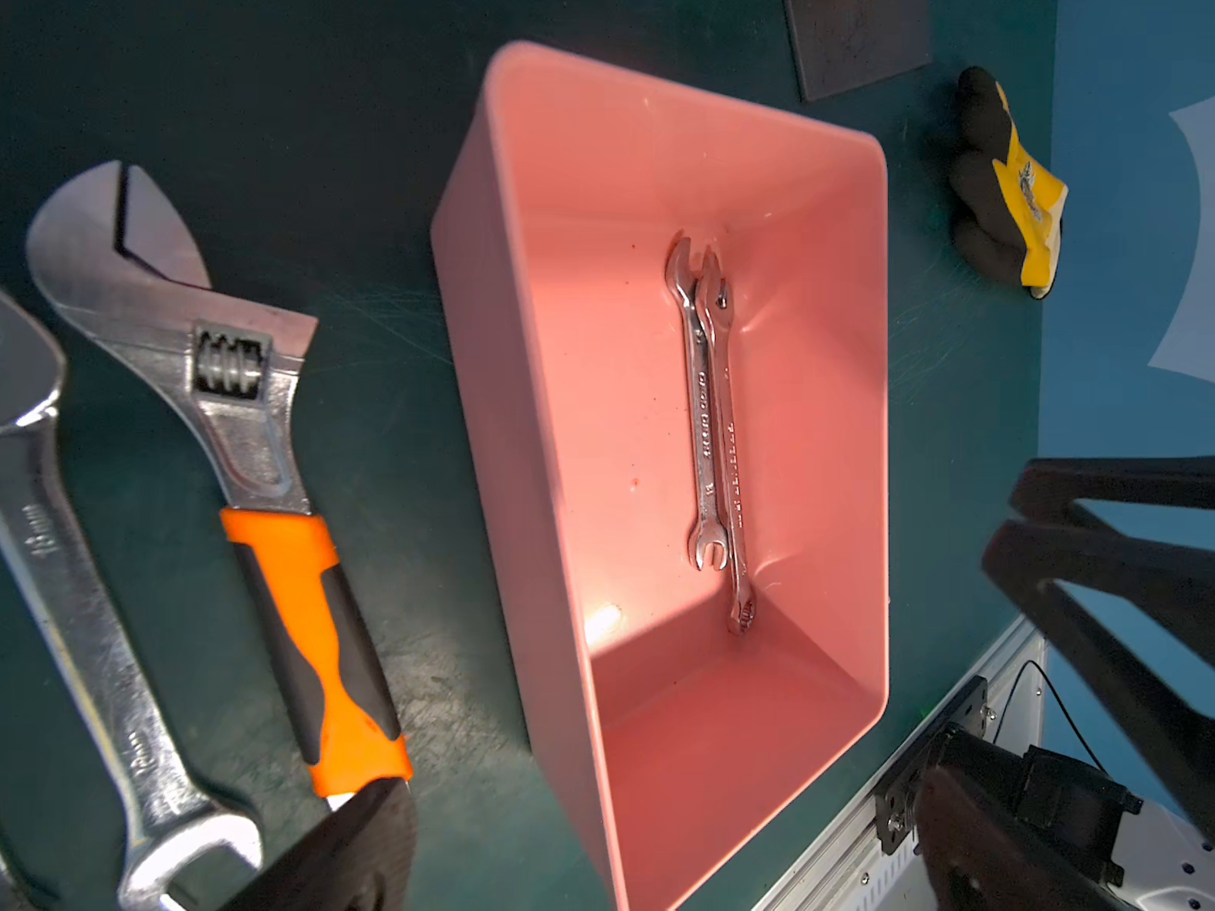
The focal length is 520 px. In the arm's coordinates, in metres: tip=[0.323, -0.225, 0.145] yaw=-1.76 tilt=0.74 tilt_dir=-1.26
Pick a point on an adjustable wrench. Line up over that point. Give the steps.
Adjustable wrench: at (217, 349)
Spot straight below the gripper: (455, 569)
Gap right in the picture ≈ -0.061 m
Gap up in the picture ≈ 0.074 m
Picture right, in the arm's axes = (cos(yaw), sin(yaw)) = (cos(-1.76), sin(-1.76)) = (-0.188, -0.982)
Picture up, in the arm's axes = (-sin(yaw), cos(yaw)) = (0.982, -0.188)
Move = gap right × picture right + gap up × picture up = -0.061 × (-0.188, -0.982) + 0.074 × (0.982, -0.188) = (0.084, 0.046) m
Target = tip + move = (0.323, -0.225) + (0.084, 0.046) = (0.407, -0.179) m
Distance to move = √(0.084² + 0.046²) = 0.096 m
Already lined up (within 0.02 m)? 0.096 ≥ 0.02, so no
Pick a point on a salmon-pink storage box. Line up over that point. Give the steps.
Salmon-pink storage box: at (686, 723)
Spot straight below the gripper: (455, 569)
Gap right in the picture ≈ 0.096 m
Gap up in the picture ≈ -0.086 m
Picture right, in the arm's axes = (cos(yaw), sin(yaw)) = (cos(-1.76), sin(-1.76)) = (-0.188, -0.982)
Picture up, in the arm's axes = (-sin(yaw), cos(yaw)) = (0.982, -0.188)
Move = gap right × picture right + gap up × picture up = 0.096 × (-0.188, -0.982) + (-0.086) × (0.982, -0.188) = (-0.102, -0.078) m
Target = tip + move = (0.323, -0.225) + (-0.102, -0.078) = (0.221, -0.303) m
Distance to move = √((-0.102)² + (-0.078)²) = 0.128 m
Already lined up (within 0.02 m)? 0.128 ≥ 0.02, so no
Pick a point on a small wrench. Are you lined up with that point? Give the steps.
Small wrench: at (711, 536)
Spot straight below the gripper: (455, 569)
Gap right in the picture ≈ 0.128 m
Gap up in the picture ≈ -0.009 m (as if seen from straight overhead; perspective puts the point's pixel above the landing spot)
Picture right, in the arm's axes = (cos(yaw), sin(yaw)) = (cos(-1.76), sin(-1.76)) = (-0.188, -0.982)
Picture up, in the arm's axes = (-sin(yaw), cos(yaw)) = (0.982, -0.188)
Move = gap right × picture right + gap up × picture up = 0.128 × (-0.188, -0.982) + (-0.009) × (0.982, -0.188) = (-0.033, -0.124) m
Target = tip + move = (0.323, -0.225) + (-0.033, -0.124) = (0.290, -0.349) m
Distance to move = √((-0.033)² + (-0.124)²) = 0.128 m
Lined up (within 0.02 m)? 0.128 ≥ 0.02, so no
